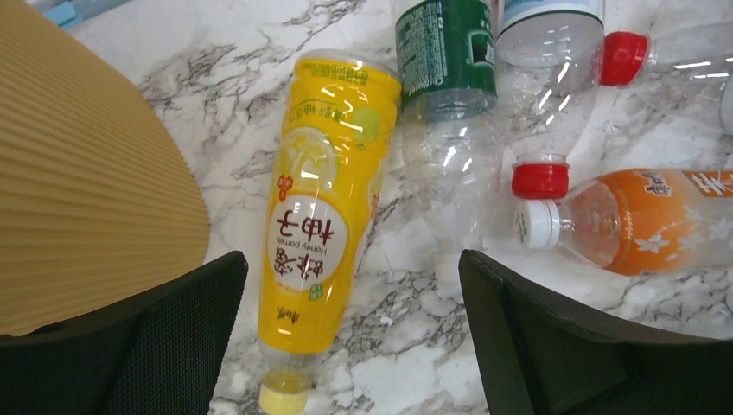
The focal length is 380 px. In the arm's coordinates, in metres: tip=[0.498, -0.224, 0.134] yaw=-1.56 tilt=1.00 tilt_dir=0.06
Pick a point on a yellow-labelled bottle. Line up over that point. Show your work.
Yellow-labelled bottle: at (324, 225)
Where the gripper would land: (369, 258)
Offset right in the picture ~ -0.021 m
Offset up in the picture ~ 0.018 m
Picture right, in the arm's axes = (cos(yaw), sin(yaw)) = (cos(-1.56), sin(-1.56)) = (0.011, -1.000)
Picture up, in the arm's axes = (-sin(yaw), cos(yaw)) = (1.000, 0.011)
Move = offset right * picture right + offset up * picture up = -0.021 * (0.011, -1.000) + 0.018 * (1.000, 0.011) = (0.018, 0.021) m
Target = tip + move = (0.498, -0.224) + (0.018, 0.021) = (0.516, -0.203) m
Distance to move = sqrt(0.018**2 + 0.021**2) = 0.028 m
Already lined up (within 0.02 m)? 0.028 >= 0.02, so no
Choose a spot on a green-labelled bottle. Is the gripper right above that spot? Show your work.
Green-labelled bottle: at (445, 52)
Where the gripper would land: (369, 258)
Offset right in the picture ~ 0.047 m
Offset up in the picture ~ 0.116 m
Picture right, in the arm's axes = (cos(yaw), sin(yaw)) = (cos(-1.56), sin(-1.56)) = (0.011, -1.000)
Picture up, in the arm's axes = (-sin(yaw), cos(yaw)) = (1.000, 0.011)
Move = offset right * picture right + offset up * picture up = 0.047 * (0.011, -1.000) + 0.116 * (1.000, 0.011) = (0.117, -0.046) m
Target = tip + move = (0.498, -0.224) + (0.117, -0.046) = (0.615, -0.270) m
Distance to move = sqrt(0.117**2 + (-0.046)**2) = 0.126 m
Lined up (within 0.02 m)? 0.126 >= 0.02, so no
